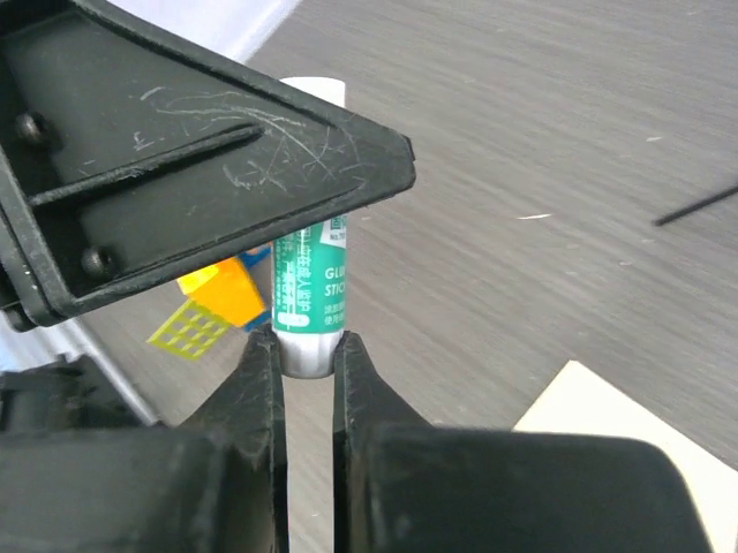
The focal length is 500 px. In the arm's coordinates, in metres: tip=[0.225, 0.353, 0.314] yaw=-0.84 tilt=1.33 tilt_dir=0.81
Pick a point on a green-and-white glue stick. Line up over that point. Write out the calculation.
Green-and-white glue stick: at (308, 252)
Where the gripper would land: (314, 343)
Gap right in the image: about 0.012 m
Gap up in the image: about 0.009 m
Image right, in the arm's axes = (cos(yaw), sin(yaw)) = (cos(-0.84), sin(-0.84)) = (0.667, -0.745)
Image up, in the arm's axes = (-sin(yaw), cos(yaw)) = (0.745, 0.667)
Move = gap right * image right + gap up * image up = 0.012 * (0.667, -0.745) + 0.009 * (0.745, 0.667) = (0.015, -0.003) m
New position = tip + move = (0.225, 0.353) + (0.015, -0.003) = (0.240, 0.350) m
Distance to move = sqrt(0.015^2 + (-0.003)^2) = 0.015 m
Lined up to begin with (within 0.02 m)? 0.015 < 0.02, so yes
